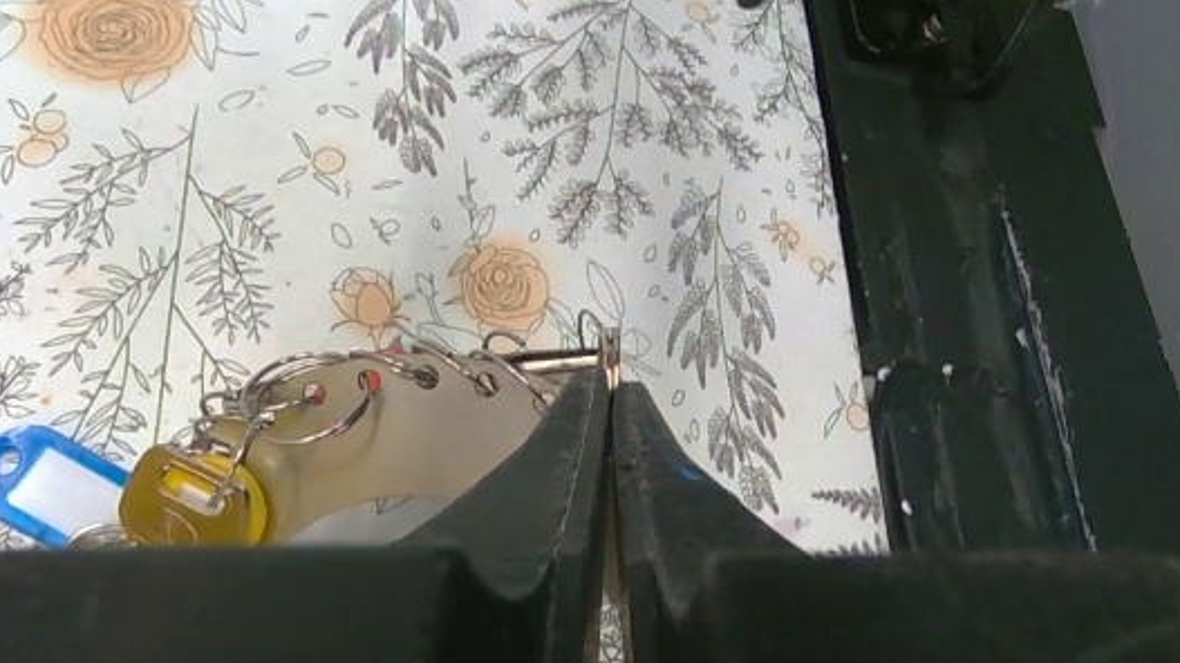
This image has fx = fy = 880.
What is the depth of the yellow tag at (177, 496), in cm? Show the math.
True size ≈ 2.8 cm
Opposite edges: (122, 496), (265, 496)
Size in the image = 265 − 122 = 143 px
Depth = focal length × true size / size in the image = 880 × 2.8 / 143 = 17.2 cm
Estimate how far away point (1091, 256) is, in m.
0.326
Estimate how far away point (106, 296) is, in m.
0.227
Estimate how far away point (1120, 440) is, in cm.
29.3
